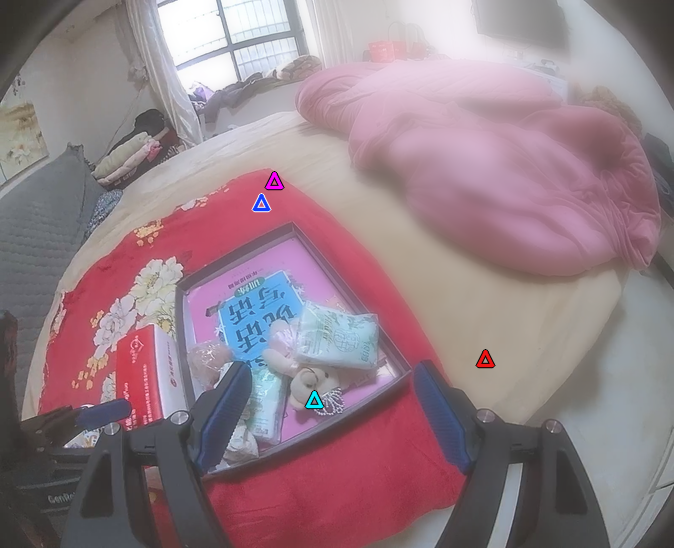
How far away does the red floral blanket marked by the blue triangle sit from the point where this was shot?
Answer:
It's 21.4 in away.
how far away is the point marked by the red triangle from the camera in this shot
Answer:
Depth: 9.8 in.
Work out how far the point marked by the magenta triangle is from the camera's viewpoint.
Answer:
It's roughly 23.4 in from the lens.
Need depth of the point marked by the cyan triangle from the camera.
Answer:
Close to 8.7 in.
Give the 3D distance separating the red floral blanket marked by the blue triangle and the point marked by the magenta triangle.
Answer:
Roughly 3.8 in.
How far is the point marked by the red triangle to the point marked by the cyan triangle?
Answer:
Around 7.5 in, point to point.
